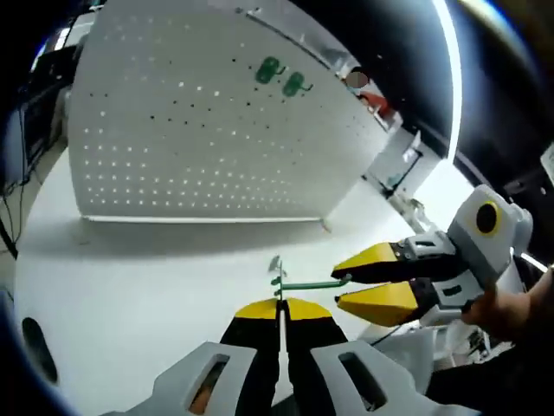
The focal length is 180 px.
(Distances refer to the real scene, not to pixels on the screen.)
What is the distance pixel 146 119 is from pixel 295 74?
223mm

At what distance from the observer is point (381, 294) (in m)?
0.086

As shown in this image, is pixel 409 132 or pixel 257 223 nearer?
pixel 257 223

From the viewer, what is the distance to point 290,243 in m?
0.471

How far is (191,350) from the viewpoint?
0.606ft

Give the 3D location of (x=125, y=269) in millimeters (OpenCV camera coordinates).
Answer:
(-248, 92, 210)

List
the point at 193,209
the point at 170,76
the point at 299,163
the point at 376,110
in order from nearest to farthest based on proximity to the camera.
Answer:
the point at 170,76 → the point at 193,209 → the point at 299,163 → the point at 376,110

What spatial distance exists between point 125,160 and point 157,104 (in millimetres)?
98

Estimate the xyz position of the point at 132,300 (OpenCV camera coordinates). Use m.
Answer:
(-0.220, 0.131, 0.185)

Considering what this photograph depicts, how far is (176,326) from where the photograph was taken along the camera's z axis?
200 mm

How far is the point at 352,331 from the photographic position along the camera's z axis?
34.2cm

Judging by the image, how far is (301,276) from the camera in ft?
1.332

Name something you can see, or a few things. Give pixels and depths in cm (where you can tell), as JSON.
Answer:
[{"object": "white table", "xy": [130, 276], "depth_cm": 20.7}, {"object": "pegboard", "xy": [199, 121], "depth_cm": 22.0}, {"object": "green hook", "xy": [306, 286]}]

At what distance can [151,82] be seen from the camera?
0.462 ft

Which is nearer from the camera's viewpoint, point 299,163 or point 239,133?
point 239,133

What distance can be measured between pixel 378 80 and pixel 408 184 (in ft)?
9.678

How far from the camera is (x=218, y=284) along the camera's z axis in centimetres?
29.2

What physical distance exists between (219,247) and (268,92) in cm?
29.4
